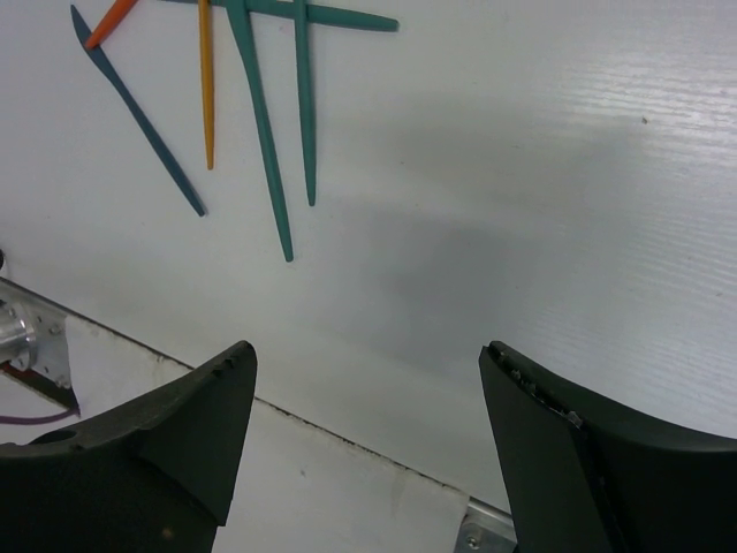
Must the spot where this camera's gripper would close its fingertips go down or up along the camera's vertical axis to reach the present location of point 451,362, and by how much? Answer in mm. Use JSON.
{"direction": "down", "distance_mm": 26}

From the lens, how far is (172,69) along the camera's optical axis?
1.004ft

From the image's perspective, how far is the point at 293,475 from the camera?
1.150 feet

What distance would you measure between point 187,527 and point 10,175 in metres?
0.479

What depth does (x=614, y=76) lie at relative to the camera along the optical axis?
0.647ft

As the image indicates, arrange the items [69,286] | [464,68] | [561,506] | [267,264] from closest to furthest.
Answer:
[561,506] → [464,68] → [267,264] → [69,286]

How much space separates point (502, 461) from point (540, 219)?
137 mm

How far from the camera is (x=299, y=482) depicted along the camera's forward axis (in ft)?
1.144

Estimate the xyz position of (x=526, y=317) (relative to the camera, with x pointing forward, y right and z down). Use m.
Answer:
(0.243, 0.082, 0.020)

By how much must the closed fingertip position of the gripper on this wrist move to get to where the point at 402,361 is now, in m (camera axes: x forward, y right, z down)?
(0.137, 0.020, 0.028)

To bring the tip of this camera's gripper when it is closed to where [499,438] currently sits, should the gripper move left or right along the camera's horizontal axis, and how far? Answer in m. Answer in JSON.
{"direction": "right", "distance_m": 0.038}

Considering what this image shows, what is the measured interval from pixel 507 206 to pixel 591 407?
0.159 meters

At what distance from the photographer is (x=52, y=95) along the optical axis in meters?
0.369

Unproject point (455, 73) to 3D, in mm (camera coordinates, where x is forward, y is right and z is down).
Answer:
(226, 41, -104)

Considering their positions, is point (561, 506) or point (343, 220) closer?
point (561, 506)

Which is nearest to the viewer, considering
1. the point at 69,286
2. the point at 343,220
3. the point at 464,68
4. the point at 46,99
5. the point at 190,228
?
the point at 464,68

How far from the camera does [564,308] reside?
0.233 m

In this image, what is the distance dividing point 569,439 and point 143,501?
0.250 feet

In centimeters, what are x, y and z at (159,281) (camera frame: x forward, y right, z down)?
(37.0, -17.6, 0.2)

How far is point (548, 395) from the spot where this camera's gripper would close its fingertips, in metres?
0.066

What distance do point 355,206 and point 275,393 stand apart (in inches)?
6.37

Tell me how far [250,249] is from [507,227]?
6.92 inches

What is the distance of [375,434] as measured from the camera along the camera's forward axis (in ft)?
1.021

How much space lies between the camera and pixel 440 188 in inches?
9.65

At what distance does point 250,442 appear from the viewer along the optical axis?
0.364m

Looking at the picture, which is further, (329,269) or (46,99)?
(46,99)

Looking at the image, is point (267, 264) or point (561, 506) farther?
point (267, 264)
